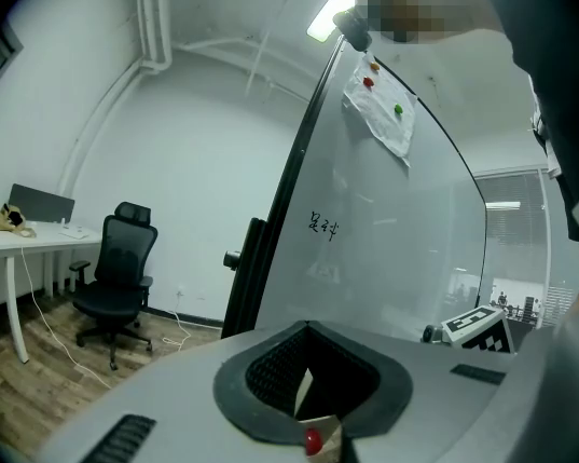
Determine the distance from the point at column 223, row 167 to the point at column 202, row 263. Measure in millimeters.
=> About 1046 millimeters apart.
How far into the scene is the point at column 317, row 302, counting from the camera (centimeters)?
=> That's 21.8 centimeters.
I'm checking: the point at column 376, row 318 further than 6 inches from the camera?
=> Yes.
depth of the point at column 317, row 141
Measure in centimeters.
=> 22.9 centimeters, roughly.
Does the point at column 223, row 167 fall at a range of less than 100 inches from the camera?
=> Yes.
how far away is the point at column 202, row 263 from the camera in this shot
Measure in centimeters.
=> The point at column 202, row 263 sits about 162.3 centimeters away.
